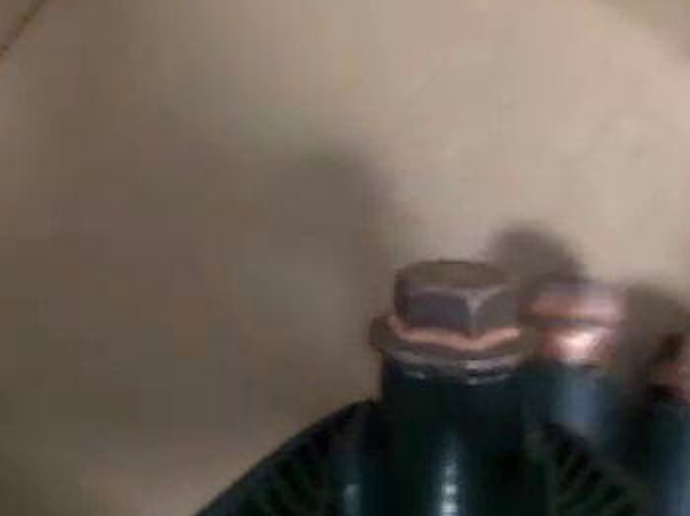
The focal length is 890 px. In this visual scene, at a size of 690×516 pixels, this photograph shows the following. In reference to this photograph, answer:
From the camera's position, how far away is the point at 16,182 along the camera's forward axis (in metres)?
0.159

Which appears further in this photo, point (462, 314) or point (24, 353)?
point (24, 353)

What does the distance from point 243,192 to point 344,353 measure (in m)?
0.033

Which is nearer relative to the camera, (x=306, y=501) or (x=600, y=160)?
(x=306, y=501)

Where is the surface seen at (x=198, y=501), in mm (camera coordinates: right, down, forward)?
(-24, 40, 152)

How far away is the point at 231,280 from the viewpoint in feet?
0.513

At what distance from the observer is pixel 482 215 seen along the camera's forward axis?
15.7 centimetres

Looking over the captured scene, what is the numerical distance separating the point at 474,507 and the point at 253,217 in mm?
66

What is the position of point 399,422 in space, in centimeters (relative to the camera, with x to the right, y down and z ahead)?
(0.7, 2.2, 11.6)

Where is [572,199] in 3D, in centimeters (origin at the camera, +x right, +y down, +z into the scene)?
(4.1, -1.1, 15.8)

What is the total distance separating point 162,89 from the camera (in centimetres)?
16.2

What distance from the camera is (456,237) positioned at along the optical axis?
157 millimetres

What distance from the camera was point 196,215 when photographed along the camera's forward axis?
15.8 cm

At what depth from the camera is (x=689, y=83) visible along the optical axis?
16.3cm

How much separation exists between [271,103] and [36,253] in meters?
0.046

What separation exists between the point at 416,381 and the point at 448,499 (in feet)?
0.054

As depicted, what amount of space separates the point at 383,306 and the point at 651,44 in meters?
0.072

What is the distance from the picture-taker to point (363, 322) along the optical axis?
0.155 m

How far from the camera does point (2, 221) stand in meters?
0.158

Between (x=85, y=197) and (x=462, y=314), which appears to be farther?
(x=85, y=197)

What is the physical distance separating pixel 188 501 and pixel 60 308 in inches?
1.51
